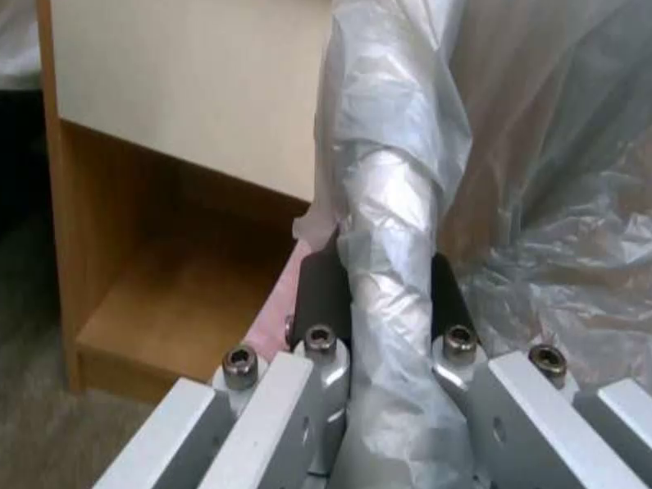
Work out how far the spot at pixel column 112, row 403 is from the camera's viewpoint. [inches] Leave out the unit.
19.8
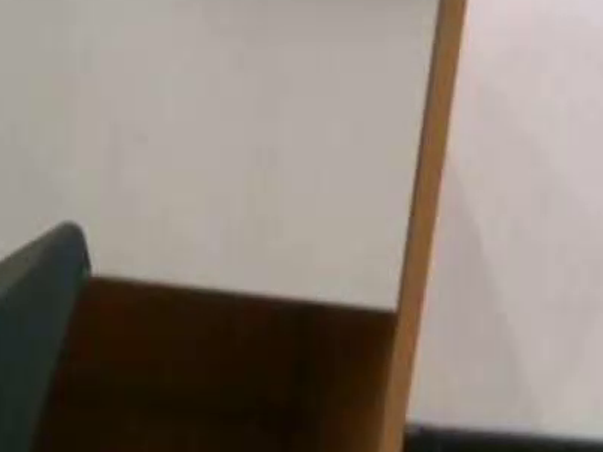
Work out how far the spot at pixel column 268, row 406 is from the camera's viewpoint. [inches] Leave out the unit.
27.3
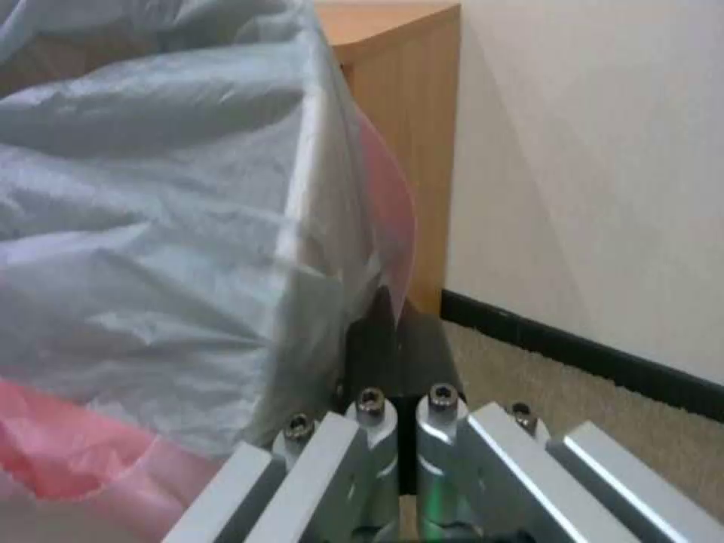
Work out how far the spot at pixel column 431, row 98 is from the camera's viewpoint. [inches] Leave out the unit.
20.2
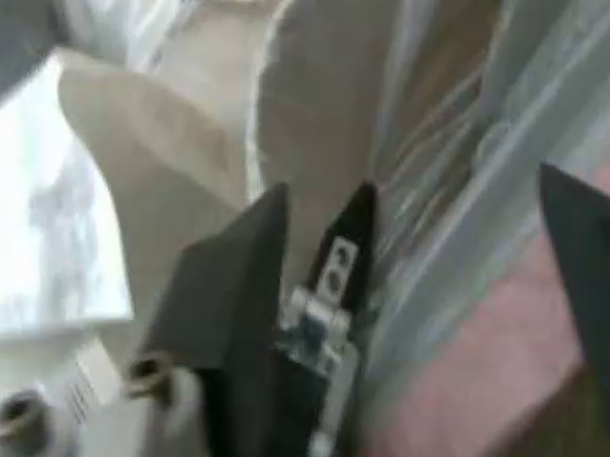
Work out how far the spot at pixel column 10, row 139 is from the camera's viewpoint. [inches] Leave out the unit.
15.4
